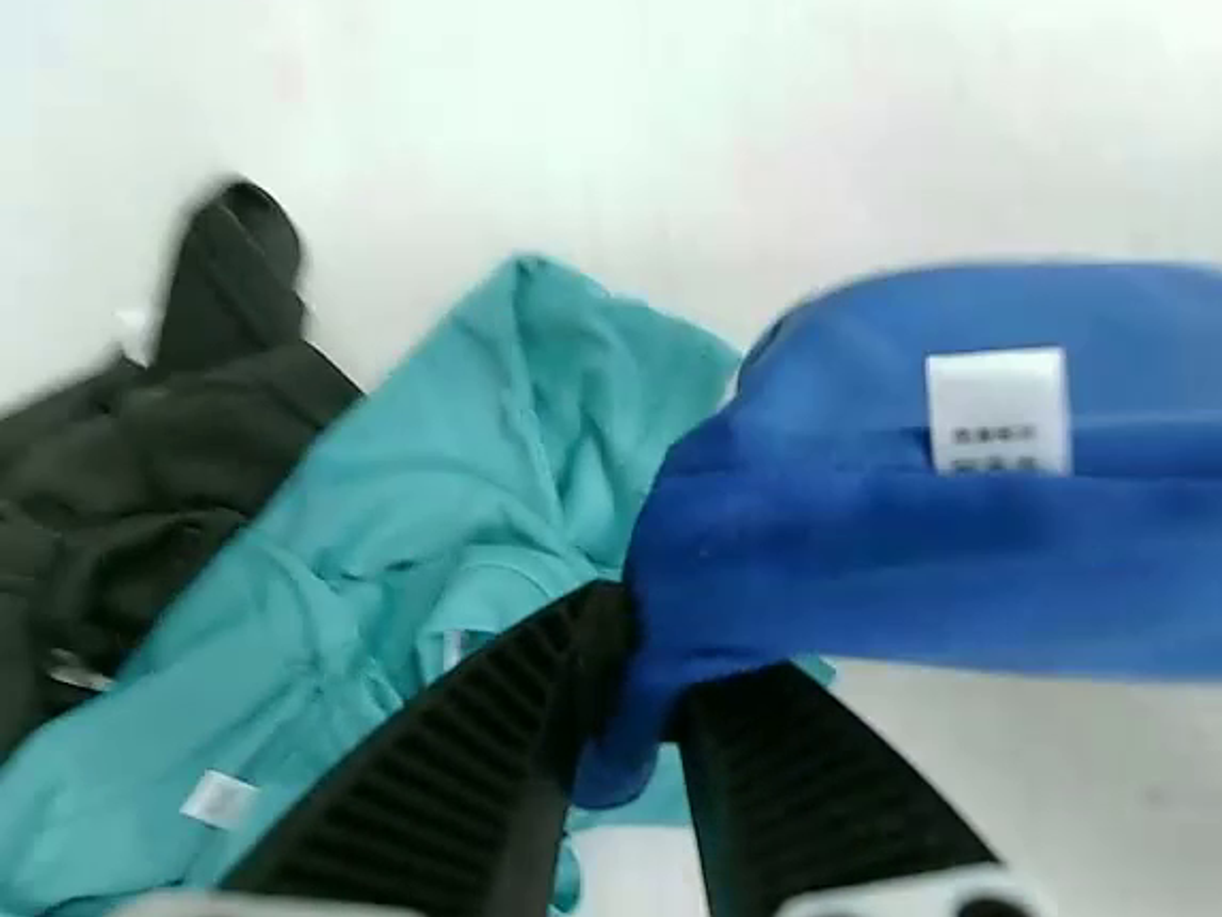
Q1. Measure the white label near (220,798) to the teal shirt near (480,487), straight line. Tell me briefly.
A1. The white label near (220,798) and the teal shirt near (480,487) are 11.2 cm apart.

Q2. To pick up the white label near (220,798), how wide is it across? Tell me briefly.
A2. Side to side, the width of the white label near (220,798) is about 1.6 cm.

